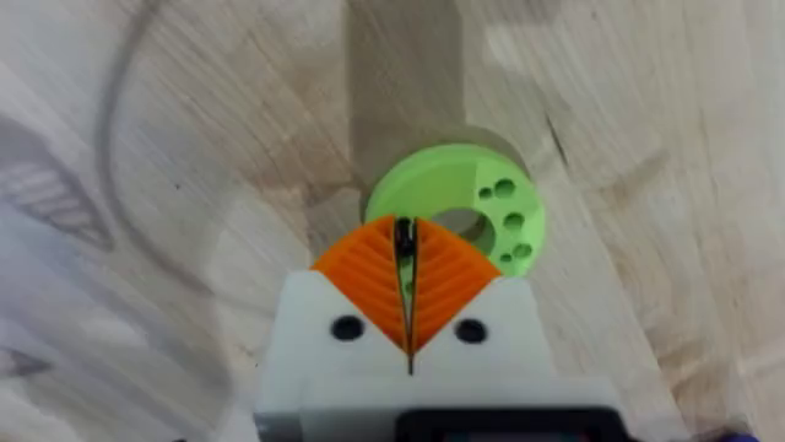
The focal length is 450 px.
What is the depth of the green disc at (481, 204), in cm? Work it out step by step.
True size ≈ 8.0 cm
Opposite edges: (389, 170), (544, 228)
Size in the image = √((544 - 389)² + (228 - 170)²) = 165 px
Depth = focal length · true size / size in the image = 450 · 8.0 / 165 = 21.8 cm
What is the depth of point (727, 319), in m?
0.29
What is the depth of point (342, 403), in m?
0.10
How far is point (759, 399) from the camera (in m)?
0.33
